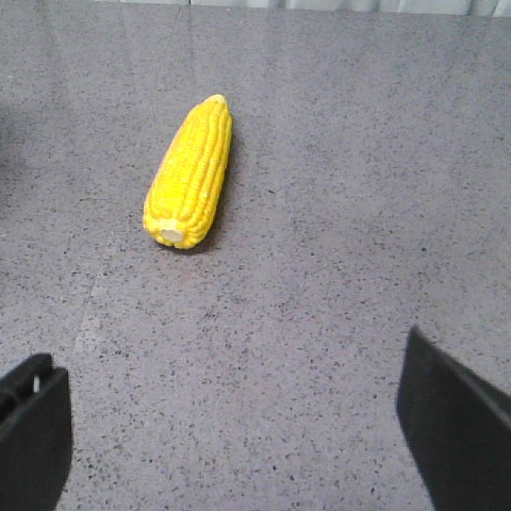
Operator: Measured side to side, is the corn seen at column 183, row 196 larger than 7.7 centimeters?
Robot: no
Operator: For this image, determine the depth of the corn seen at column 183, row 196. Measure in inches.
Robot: Roughly 14.4 inches.
